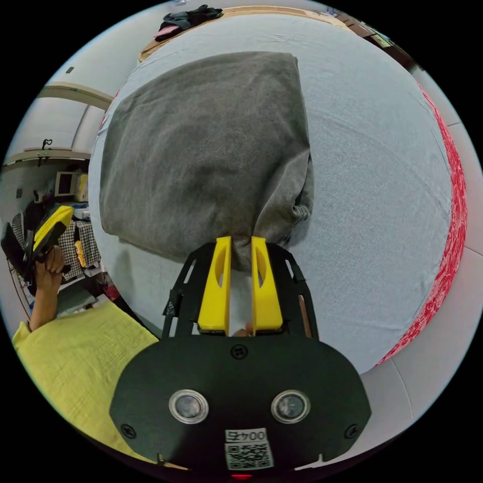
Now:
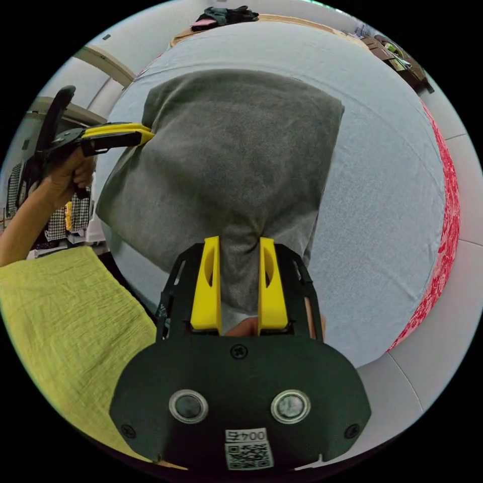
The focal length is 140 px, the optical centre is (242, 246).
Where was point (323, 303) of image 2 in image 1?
hidden
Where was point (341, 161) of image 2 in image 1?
[312, 240]
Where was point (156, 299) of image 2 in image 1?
hidden
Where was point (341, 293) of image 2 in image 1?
hidden
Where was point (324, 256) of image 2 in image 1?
hidden
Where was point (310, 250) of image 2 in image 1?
hidden
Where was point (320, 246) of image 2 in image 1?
hidden
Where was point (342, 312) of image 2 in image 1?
hidden
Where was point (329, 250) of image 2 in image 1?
hidden
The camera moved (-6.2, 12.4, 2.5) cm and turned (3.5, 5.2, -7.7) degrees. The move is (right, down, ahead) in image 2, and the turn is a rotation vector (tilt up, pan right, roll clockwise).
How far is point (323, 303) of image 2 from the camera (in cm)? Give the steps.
Same point in image 1: hidden, so can't triangulate
Depth by eye: about 16.6 cm
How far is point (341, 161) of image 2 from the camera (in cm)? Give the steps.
Same point in image 1: (312, 240)
Lens distortion: too large to triangulate
Depth by eye: about 13.7 cm
